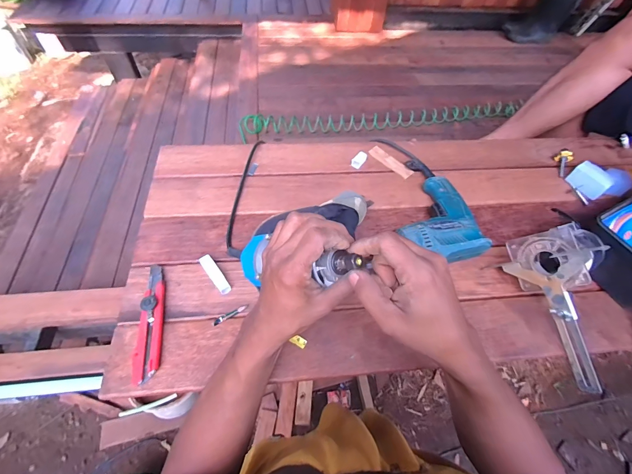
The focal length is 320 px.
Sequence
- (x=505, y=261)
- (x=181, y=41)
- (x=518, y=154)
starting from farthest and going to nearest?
(x=181, y=41)
(x=518, y=154)
(x=505, y=261)

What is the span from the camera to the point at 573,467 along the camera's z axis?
4.263 feet

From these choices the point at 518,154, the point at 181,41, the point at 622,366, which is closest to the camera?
the point at 518,154

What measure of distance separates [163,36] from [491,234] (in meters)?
1.961

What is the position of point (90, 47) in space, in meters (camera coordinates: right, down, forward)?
(-1.268, -1.063, 1.795)

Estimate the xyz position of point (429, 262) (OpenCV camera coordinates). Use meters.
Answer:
(0.102, 0.023, 0.287)

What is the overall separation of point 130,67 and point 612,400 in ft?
9.981

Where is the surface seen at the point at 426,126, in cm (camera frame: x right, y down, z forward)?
(46.2, -46.2, 134.1)

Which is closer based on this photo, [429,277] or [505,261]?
[429,277]

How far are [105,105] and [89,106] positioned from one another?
0.344 feet

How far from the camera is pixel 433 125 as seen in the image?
4.394ft

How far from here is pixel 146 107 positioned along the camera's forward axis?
170.2 centimetres

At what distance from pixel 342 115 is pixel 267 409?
4.011ft

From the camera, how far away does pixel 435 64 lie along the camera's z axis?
1.670m

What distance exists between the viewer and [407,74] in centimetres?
150.1

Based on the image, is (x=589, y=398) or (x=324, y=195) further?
(x=589, y=398)

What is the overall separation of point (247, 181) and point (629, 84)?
85.8 centimetres

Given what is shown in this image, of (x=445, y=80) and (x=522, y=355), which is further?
(x=445, y=80)

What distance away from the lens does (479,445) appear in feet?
1.153

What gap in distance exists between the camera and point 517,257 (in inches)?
19.58

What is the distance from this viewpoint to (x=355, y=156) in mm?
636

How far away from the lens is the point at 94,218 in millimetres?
1405

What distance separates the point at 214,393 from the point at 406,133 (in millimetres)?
1255
